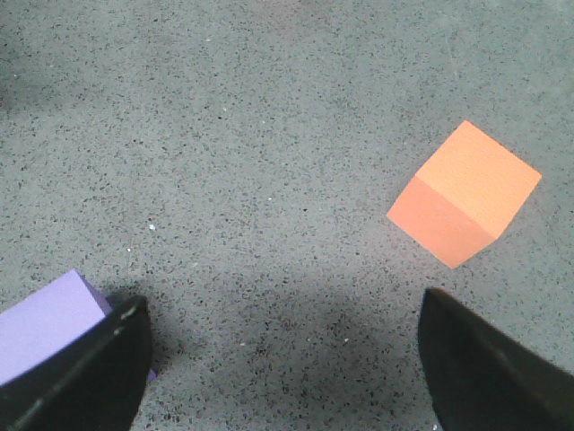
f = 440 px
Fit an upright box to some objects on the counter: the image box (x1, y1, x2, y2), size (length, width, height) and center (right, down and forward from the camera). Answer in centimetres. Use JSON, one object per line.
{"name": "orange block", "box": [387, 121, 542, 268], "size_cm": [6.2, 5.9, 6.1], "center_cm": [11.4, -1.1, 30.2]}

